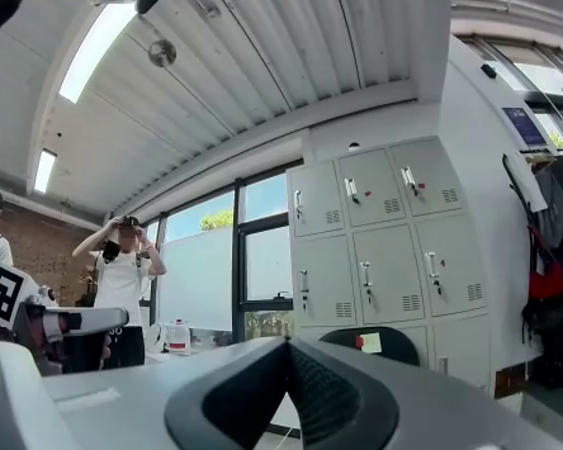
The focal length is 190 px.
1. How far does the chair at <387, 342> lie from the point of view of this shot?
0.61 m.
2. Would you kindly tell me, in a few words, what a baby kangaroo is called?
A joey.
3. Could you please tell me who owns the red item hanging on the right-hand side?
The photo can't show that.
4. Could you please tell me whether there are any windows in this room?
Yes, there are windows in this room.
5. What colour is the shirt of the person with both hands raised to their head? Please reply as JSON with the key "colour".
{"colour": "white"}
